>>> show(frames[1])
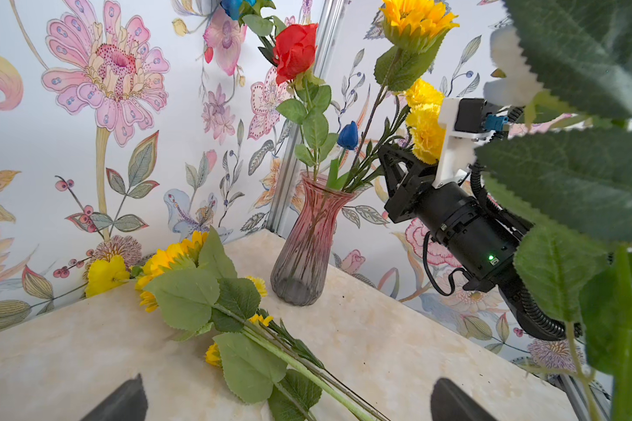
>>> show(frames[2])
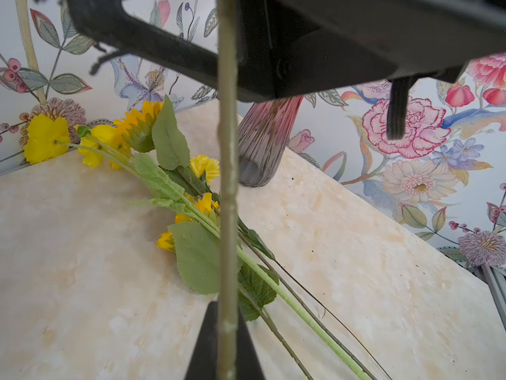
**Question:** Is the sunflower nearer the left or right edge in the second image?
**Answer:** Left.

